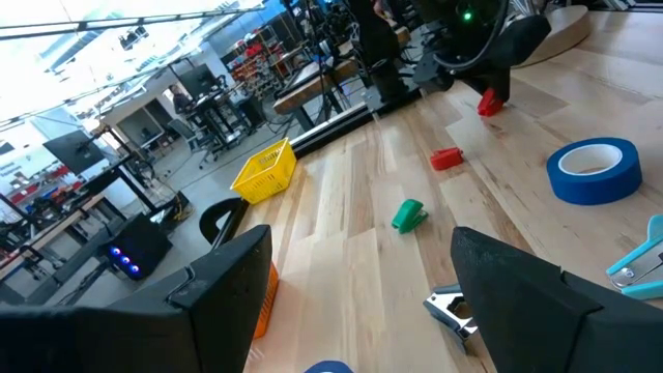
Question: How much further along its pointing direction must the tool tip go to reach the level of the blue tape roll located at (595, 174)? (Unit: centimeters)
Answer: About 14.3 centimeters along the axis.

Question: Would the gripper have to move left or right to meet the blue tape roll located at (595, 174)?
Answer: Right, judging by the image.

